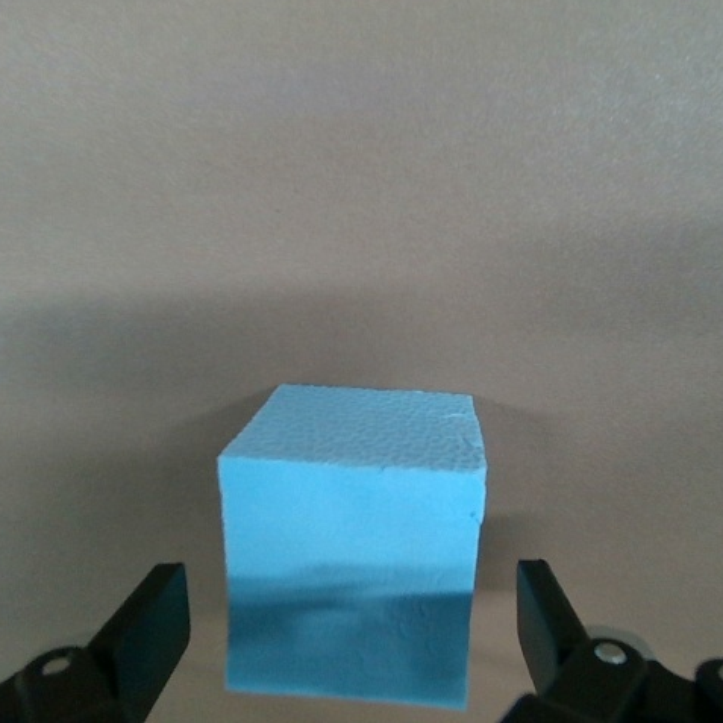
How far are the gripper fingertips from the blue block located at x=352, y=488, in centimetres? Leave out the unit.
4.6

